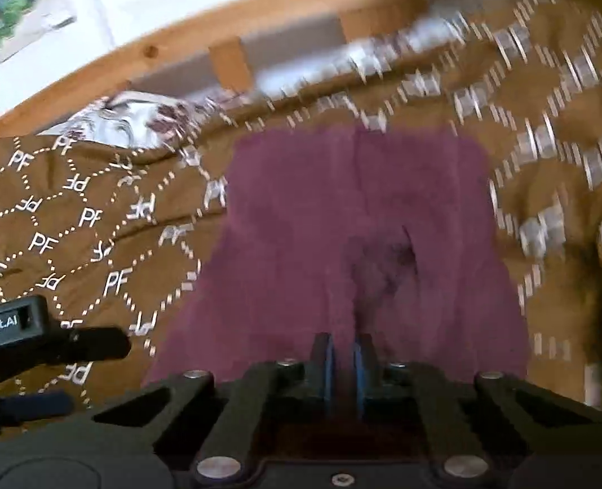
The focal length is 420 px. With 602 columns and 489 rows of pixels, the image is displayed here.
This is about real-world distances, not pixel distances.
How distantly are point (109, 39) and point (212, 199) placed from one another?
0.434 metres

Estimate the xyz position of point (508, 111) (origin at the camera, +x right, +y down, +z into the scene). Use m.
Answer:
(0.169, -0.111, 0.304)

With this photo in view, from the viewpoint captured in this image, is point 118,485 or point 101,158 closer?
point 118,485

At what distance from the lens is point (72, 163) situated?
52.5 centimetres

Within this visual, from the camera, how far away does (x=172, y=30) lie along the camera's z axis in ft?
1.760

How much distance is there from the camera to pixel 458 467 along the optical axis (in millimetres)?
55

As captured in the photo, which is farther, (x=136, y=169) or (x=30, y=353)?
(x=136, y=169)

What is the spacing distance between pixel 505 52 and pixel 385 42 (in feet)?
0.727

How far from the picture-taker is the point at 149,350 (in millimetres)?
320

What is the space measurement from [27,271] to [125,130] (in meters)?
0.248

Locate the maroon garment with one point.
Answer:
[356,205]

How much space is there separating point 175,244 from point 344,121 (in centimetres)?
20.1

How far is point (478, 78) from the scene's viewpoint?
34.1 centimetres

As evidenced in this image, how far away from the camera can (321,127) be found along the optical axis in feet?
1.239

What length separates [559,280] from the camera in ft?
0.693

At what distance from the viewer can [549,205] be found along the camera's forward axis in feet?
0.760

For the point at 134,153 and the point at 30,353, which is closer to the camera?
the point at 30,353

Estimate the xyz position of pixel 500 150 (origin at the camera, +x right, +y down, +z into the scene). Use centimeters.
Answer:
(15.6, -7.5, 29.9)
